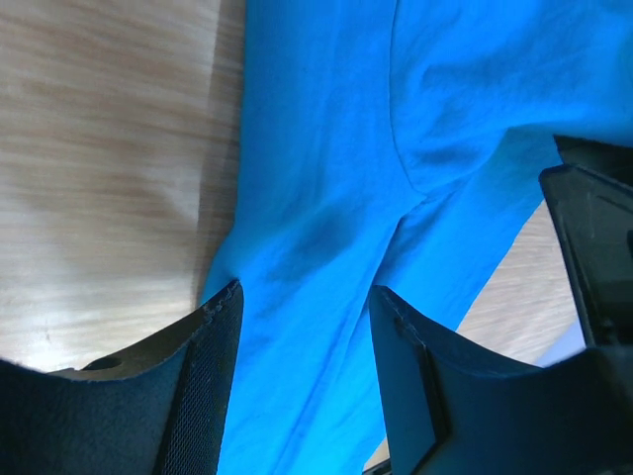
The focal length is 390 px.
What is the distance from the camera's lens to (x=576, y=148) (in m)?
0.163

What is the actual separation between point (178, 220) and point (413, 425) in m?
0.093

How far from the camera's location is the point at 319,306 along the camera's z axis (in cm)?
19.1

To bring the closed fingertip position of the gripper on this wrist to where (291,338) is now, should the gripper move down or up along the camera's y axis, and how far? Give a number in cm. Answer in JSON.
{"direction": "down", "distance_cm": 3.2}

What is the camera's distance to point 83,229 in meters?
0.114

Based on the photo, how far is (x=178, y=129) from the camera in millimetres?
111

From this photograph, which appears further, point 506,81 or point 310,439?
point 310,439

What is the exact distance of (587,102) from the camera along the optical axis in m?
0.151

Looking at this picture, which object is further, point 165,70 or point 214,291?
point 214,291

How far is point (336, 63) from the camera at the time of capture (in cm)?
11.3

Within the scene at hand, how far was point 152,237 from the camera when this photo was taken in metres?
0.128

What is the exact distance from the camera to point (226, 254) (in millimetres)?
143

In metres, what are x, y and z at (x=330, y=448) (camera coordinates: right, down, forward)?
(0.012, 0.186, 0.343)

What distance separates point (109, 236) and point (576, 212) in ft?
0.541

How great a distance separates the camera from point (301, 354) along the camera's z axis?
212 millimetres

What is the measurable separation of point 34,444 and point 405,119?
12.6 cm

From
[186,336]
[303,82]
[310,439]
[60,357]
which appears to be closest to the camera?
[186,336]

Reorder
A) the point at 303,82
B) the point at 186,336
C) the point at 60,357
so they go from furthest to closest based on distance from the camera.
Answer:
the point at 60,357, the point at 303,82, the point at 186,336

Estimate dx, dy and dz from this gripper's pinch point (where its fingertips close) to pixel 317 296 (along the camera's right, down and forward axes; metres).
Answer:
(0.004, 0.009, 0.035)

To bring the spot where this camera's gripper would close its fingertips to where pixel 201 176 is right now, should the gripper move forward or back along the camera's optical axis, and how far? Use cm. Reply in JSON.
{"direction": "back", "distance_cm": 2.6}

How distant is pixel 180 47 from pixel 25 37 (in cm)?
3.2

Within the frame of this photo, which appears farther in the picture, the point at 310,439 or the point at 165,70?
the point at 310,439

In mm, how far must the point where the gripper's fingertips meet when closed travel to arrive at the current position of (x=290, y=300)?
29

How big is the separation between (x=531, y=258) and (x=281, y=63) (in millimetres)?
312

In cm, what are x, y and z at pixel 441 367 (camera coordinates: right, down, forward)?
(2.2, 2.3, 6.9)

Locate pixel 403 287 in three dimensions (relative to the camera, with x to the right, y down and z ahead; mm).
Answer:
(49, 27, 221)

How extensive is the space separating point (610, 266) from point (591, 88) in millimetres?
70
